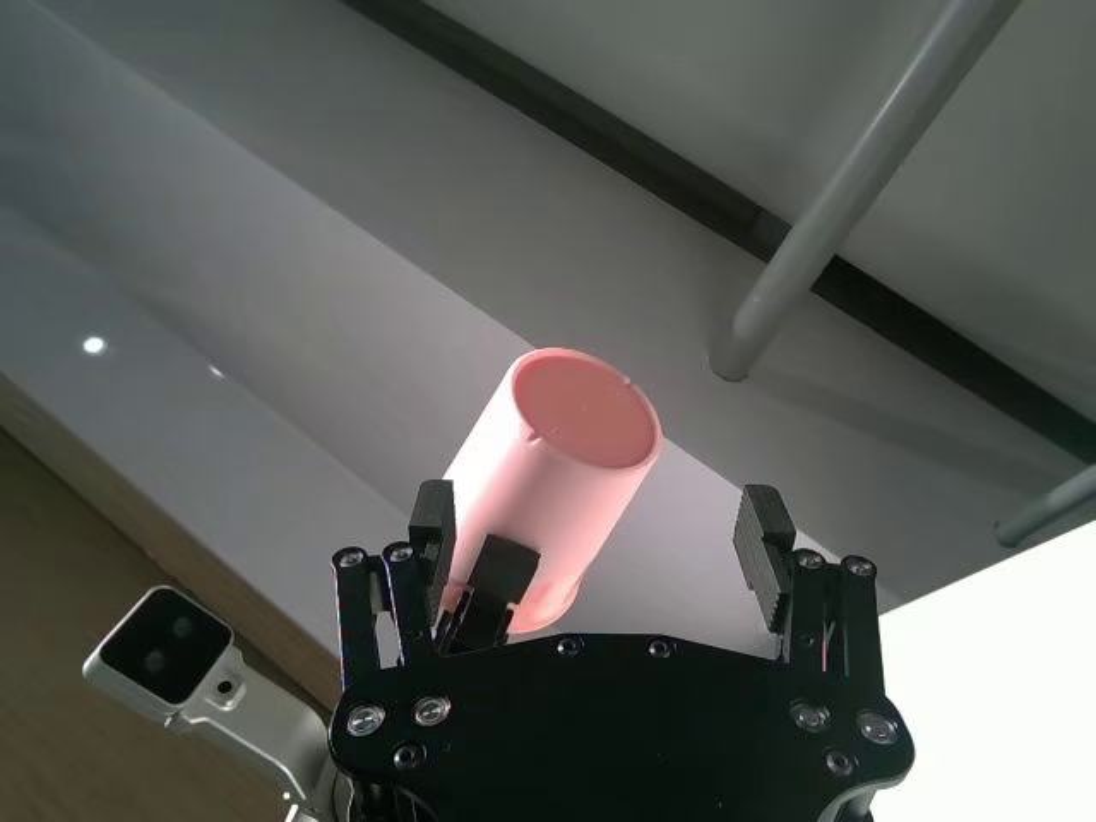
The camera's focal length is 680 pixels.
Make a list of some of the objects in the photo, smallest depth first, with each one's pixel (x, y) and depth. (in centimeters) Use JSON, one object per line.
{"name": "grey metal pole", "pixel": [963, 29], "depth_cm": 46.7}
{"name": "grey metal pole", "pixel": [1014, 536], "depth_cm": 69.8}

